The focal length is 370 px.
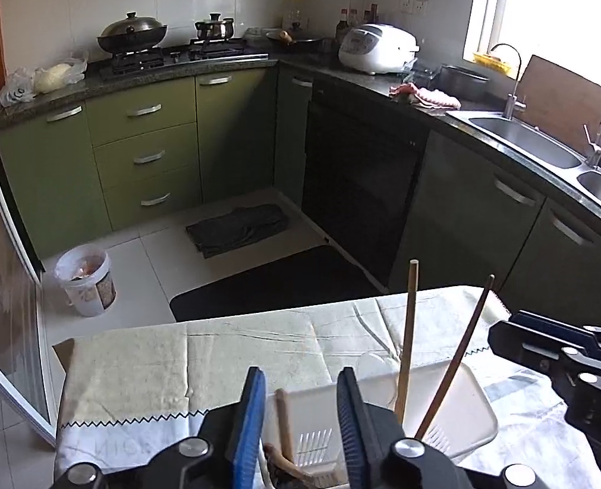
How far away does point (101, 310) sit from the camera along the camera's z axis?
4.260 feet

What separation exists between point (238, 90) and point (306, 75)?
1.066 ft

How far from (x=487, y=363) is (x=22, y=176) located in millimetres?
1629

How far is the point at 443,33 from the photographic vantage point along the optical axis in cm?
136.1

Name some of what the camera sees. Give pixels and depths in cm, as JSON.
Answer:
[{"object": "dark mat", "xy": [267, 281], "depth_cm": 149.7}, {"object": "table", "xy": [137, 376], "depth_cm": 35.8}, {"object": "white bin", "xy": [472, 412], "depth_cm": 19.4}]

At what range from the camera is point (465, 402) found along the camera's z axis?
20.2 centimetres

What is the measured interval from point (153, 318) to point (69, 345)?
0.967m

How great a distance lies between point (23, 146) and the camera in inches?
43.32

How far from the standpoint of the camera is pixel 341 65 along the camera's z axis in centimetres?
144.9

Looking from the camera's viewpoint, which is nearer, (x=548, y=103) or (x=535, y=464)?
(x=535, y=464)

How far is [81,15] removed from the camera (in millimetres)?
1315

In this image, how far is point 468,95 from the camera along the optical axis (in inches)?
48.99

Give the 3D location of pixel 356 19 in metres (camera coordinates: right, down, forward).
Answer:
(0.291, -1.196, 1.651)

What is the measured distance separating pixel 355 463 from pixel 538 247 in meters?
0.922

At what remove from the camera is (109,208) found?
1.508 m

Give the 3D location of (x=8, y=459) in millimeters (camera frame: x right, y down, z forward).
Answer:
(-982, 668, 756)

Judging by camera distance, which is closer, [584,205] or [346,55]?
[584,205]

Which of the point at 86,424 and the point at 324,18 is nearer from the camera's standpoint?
the point at 86,424
